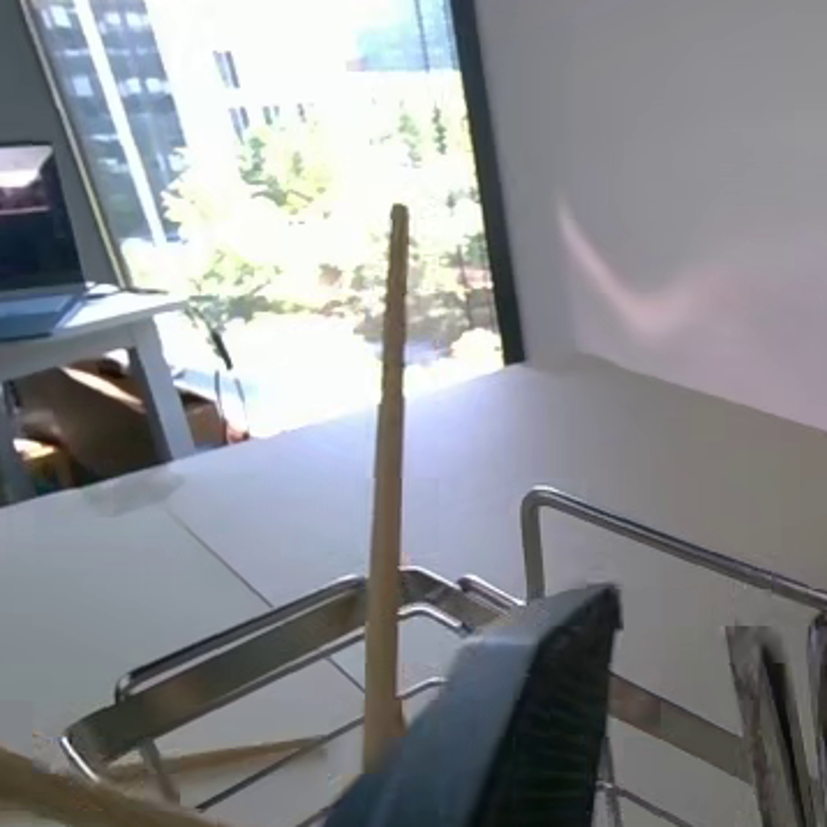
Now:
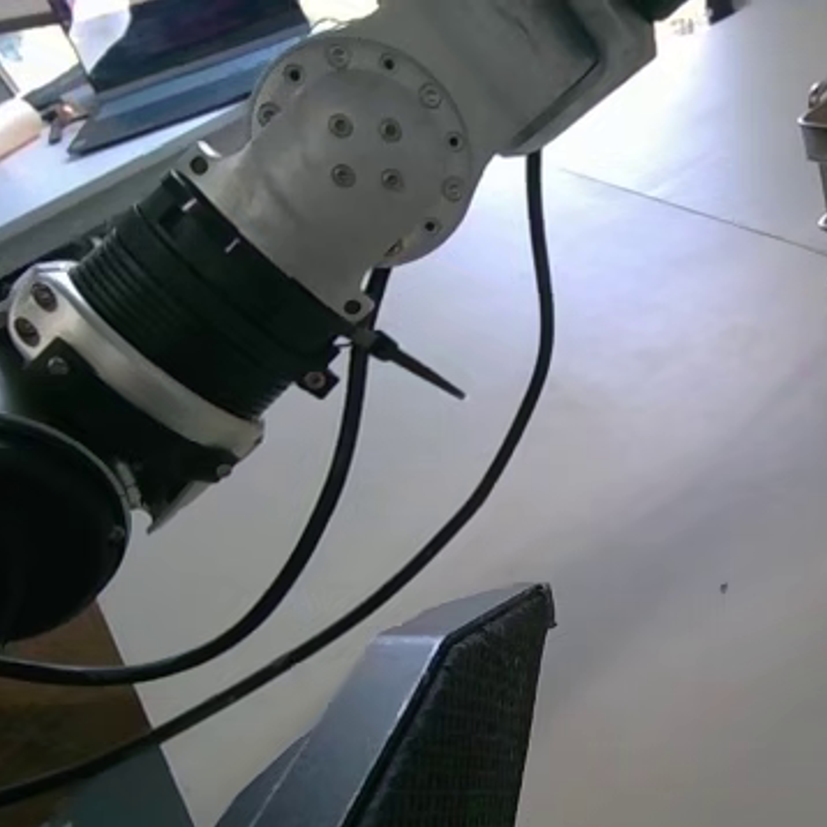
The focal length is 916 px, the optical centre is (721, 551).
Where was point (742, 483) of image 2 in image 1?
out of view
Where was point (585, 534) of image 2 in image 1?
out of view
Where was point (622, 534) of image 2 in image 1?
out of view
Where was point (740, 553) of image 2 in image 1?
out of view
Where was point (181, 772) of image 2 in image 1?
out of view
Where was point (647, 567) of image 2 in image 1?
out of view
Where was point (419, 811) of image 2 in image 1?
on the gripper
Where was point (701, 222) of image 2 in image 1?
hidden
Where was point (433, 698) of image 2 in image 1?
on the gripper
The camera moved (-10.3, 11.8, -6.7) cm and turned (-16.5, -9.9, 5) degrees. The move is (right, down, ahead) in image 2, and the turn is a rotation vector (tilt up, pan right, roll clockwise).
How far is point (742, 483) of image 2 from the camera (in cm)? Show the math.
In image 1: out of view, so can't triangulate
Depth by eye ≈ 38.5 cm
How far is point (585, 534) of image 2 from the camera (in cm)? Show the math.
In image 1: out of view, so can't triangulate
Depth by eye ≈ 38.3 cm
